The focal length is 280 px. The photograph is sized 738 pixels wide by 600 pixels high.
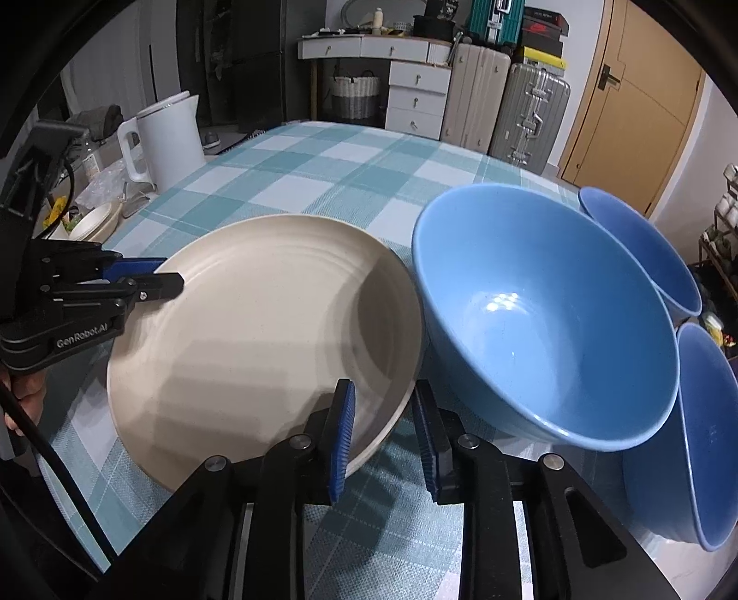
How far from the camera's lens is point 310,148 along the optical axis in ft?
1.448

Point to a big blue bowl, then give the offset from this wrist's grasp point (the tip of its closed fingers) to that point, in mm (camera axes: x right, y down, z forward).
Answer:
(544,323), offset (135, -32, 80)

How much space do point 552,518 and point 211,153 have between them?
248.0 centimetres

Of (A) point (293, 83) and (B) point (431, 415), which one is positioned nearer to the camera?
(B) point (431, 415)

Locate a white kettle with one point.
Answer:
(166, 134)

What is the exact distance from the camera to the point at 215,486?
5.6 cm

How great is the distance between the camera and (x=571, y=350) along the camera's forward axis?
191mm

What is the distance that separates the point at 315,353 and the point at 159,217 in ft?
1.206

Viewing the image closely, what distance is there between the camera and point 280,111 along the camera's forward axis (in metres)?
1.713

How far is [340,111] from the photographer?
1689mm

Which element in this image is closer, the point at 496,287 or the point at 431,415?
the point at 431,415

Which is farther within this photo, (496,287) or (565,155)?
(565,155)

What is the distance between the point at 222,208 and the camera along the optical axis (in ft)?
1.058

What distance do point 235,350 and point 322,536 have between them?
0.466 ft

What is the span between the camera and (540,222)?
193mm

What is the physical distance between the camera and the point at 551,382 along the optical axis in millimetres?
181

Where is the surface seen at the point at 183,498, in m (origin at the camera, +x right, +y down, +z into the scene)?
(-0.052, 0.047, 0.049)

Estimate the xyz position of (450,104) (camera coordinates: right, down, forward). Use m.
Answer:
(0.454, -1.428, 1.441)

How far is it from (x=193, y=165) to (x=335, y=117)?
1657 mm
